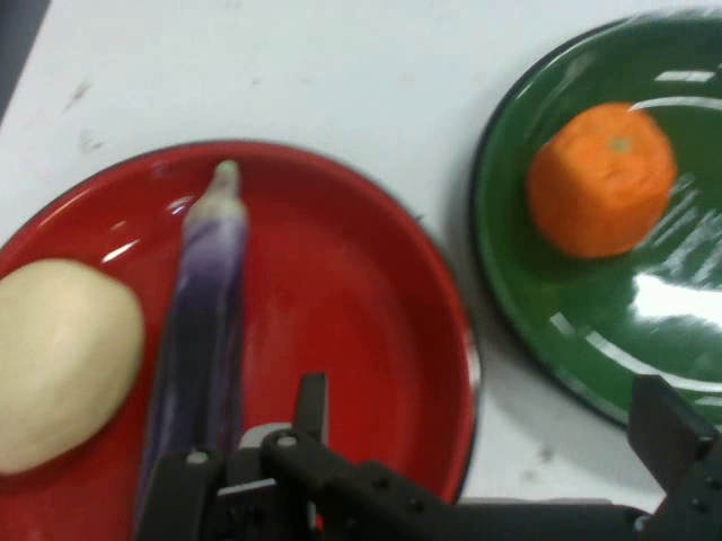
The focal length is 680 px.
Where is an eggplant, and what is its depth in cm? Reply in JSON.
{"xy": [210, 304], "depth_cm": 30.5}
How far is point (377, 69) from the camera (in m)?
0.384
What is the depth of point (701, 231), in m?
0.330
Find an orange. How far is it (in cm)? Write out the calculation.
Location: (602, 177)
Endpoints: (556, 133), (649, 231)
Apparent size = √((649 − 556)² + (231 − 133)²) = 135 px
Real size ≈ 6.1 cm
Depth = focal length × real size / apparent size = 680 × 6.1 / 135 = 30.7 cm
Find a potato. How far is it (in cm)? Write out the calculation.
Location: (56, 361)
Endpoints: (72, 262), (72, 449)
Apparent size = 449 − 262 = 187 px
Real size ≈ 8.0 cm
Depth = focal length × real size / apparent size = 680 × 8.0 / 187 = 29.1 cm
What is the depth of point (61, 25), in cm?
41.9
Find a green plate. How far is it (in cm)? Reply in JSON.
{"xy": [530, 295], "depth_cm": 31.9}
